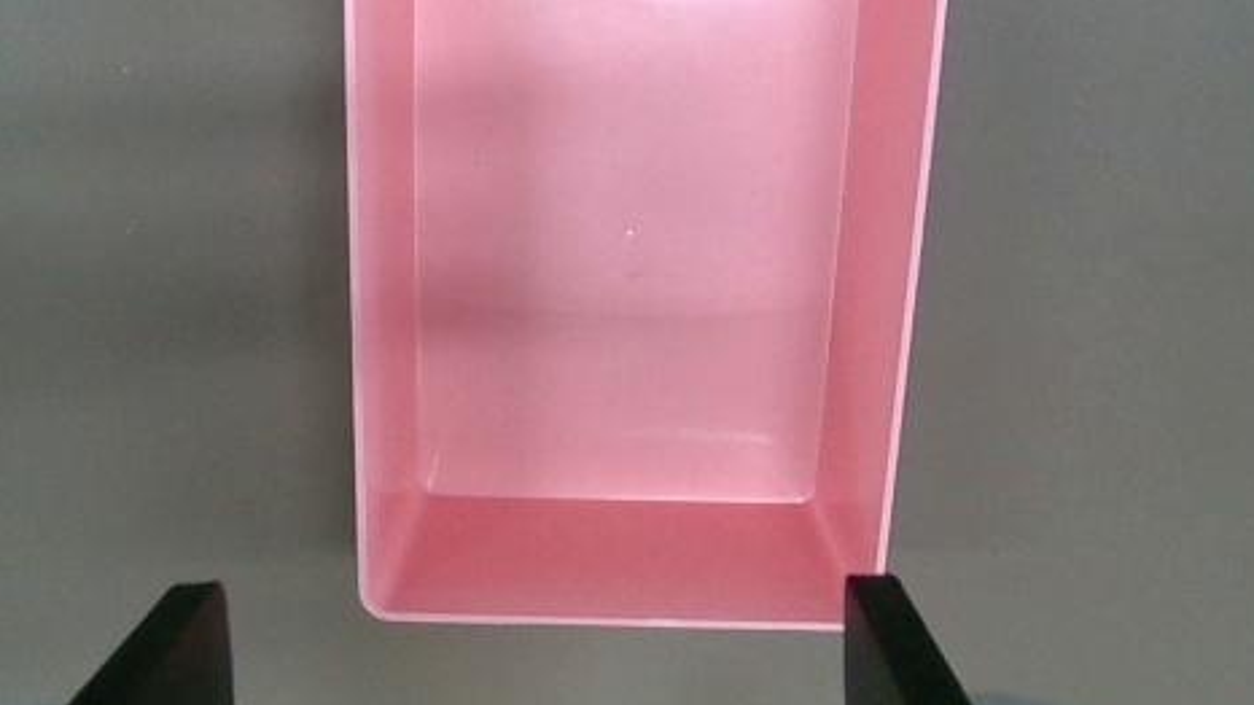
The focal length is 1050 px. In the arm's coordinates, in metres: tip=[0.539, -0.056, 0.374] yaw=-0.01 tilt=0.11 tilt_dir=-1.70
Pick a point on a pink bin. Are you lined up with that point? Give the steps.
Pink bin: at (639, 125)
Where the gripper would land: (587, 170)
Error right in the picture ≈ 0.026 m
Error up in the picture ≈ 0.022 m
Picture right, in the arm's axes = (cos(yaw), sin(yaw)) = (cos(-0.01), sin(-0.01)) = (1.000, -0.010)
Picture up, in the arm's axes = (-sin(yaw), cos(yaw)) = (0.010, 1.000)
Move = error right × picture right + error up × picture up = 0.026 × (1.000, -0.010) + 0.022 × (0.010, 1.000) = (0.026, 0.022) m
Target = tip + move = (0.539, -0.056) + (0.026, 0.022) = (0.565, -0.034) m
Distance to move = √(0.026² + 0.022²) = 0.034 m
Lined up (within 0.02 m)? 0.034 ≥ 0.02, so no
